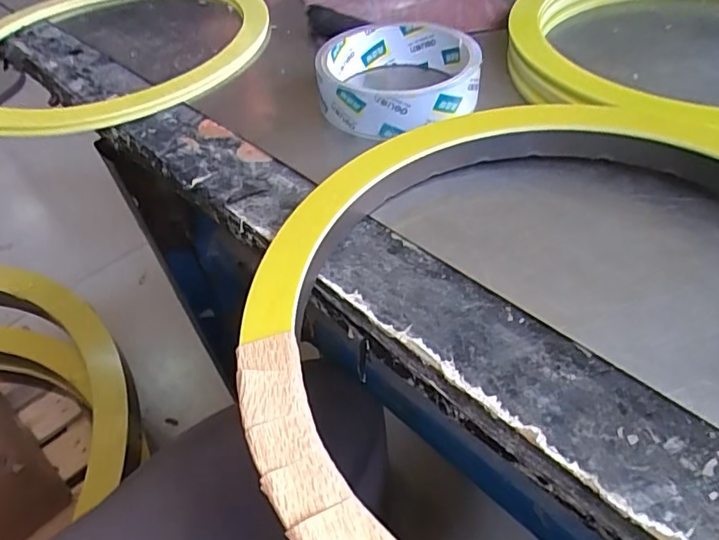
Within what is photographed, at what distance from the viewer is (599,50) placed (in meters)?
0.330

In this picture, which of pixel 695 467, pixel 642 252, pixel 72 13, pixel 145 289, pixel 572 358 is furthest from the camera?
pixel 145 289

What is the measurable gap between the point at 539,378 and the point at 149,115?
10.05 inches

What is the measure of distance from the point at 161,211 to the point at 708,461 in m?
0.435

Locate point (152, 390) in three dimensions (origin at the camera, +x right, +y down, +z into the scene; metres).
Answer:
(-0.397, 0.230, 1.040)

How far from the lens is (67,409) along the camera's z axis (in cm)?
93.7

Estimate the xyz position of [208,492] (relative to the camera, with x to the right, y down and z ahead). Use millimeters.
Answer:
(-106, 156, 381)

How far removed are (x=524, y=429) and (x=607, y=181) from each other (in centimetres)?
13.5

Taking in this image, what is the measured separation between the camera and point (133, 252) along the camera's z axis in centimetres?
128.1

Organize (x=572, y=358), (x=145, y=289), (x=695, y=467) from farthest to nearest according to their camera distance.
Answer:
(x=145, y=289)
(x=572, y=358)
(x=695, y=467)

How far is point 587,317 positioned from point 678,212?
75mm

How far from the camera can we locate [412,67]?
0.334m

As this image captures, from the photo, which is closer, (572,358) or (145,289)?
(572,358)

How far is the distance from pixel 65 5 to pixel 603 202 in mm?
432

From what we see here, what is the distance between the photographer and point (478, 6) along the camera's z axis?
1.232ft

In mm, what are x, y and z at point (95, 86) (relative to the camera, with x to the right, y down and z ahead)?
(-164, -114, 338)

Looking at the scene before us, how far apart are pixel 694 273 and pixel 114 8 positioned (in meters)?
0.440

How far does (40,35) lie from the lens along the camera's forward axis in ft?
1.312

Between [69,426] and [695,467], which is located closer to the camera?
[695,467]

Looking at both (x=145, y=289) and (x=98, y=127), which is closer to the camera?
(x=98, y=127)

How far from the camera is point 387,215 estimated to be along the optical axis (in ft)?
0.812

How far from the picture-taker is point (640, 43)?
334mm

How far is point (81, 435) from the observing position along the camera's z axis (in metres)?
0.917
